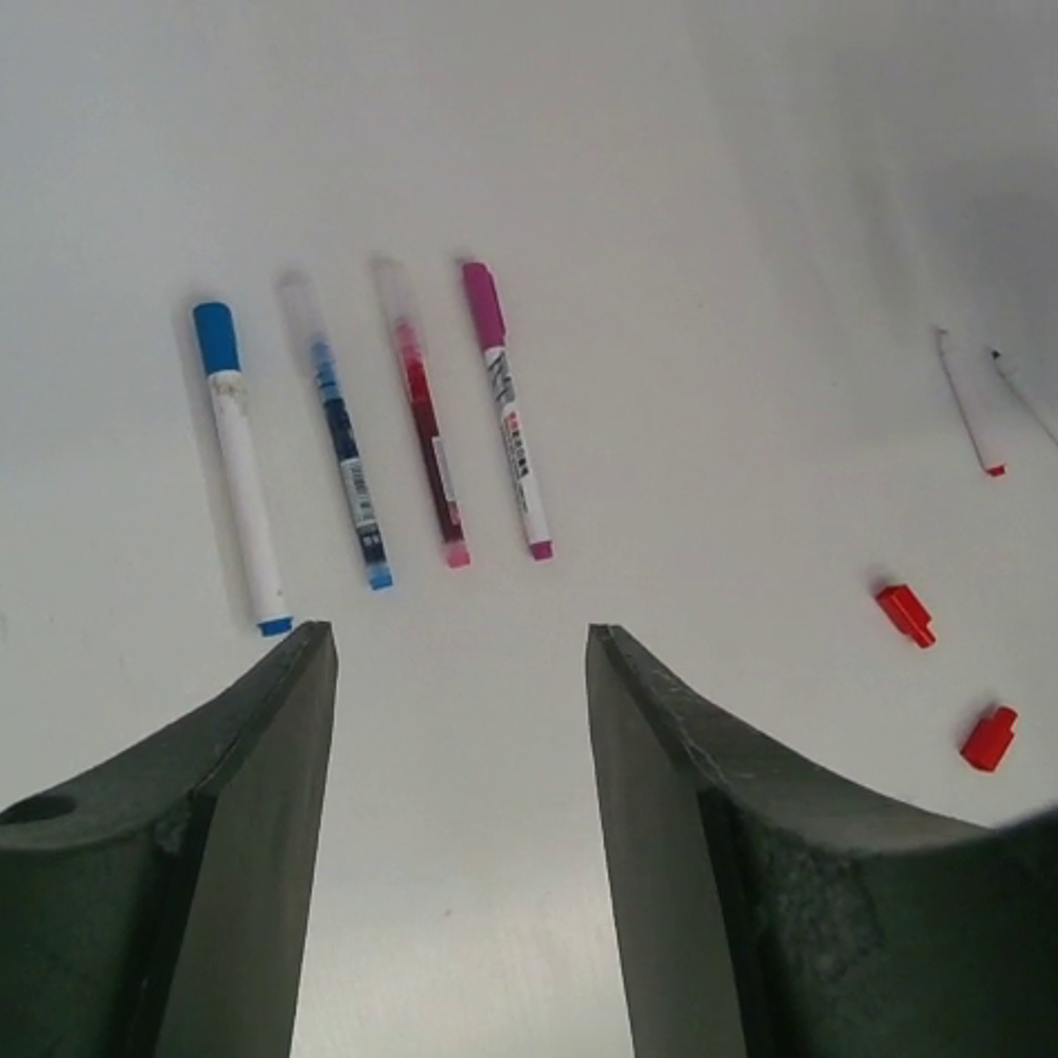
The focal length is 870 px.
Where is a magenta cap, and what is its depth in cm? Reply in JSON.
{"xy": [484, 299], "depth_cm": 40.3}
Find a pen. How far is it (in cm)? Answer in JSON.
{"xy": [295, 290], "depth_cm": 39.0}
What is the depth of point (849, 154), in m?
0.47
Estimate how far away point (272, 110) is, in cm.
40.1
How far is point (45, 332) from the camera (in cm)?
36.2
